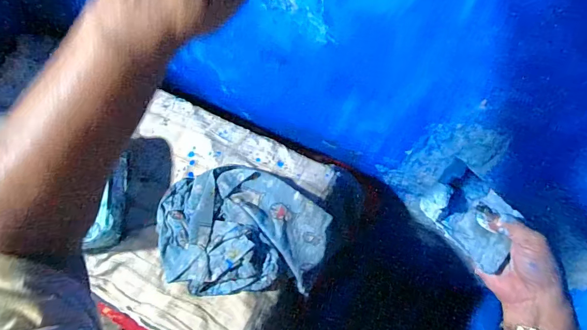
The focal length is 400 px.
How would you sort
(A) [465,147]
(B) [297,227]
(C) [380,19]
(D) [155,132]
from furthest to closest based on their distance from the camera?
(D) [155,132] > (B) [297,227] > (A) [465,147] > (C) [380,19]

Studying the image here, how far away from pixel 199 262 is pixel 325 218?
0.214 meters

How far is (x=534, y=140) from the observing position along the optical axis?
0.524 metres

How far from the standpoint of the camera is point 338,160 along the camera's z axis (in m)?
0.796

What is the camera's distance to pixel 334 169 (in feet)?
2.326

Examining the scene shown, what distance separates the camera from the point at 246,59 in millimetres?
690

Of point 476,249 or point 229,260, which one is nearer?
point 476,249

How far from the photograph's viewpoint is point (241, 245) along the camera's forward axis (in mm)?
614

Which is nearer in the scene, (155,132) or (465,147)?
(465,147)

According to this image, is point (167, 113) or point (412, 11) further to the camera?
point (167, 113)

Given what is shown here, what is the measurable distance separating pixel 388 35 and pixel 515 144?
0.768 feet

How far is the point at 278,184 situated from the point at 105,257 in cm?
31.3

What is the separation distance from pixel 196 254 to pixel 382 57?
404mm

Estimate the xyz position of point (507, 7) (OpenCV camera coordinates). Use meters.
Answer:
(0.202, -0.149, 0.374)

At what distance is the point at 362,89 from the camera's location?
0.605m

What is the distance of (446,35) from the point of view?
441 mm

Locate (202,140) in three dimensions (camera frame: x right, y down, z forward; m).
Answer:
(-0.166, -0.044, 0.719)

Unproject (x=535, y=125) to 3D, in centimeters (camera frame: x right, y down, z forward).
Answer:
(30.4, -4.9, 49.8)

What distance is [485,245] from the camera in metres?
0.422

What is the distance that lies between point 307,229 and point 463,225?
28.2cm

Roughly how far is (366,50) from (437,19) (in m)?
0.114

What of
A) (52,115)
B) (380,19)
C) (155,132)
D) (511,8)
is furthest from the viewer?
(155,132)

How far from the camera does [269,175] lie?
659mm
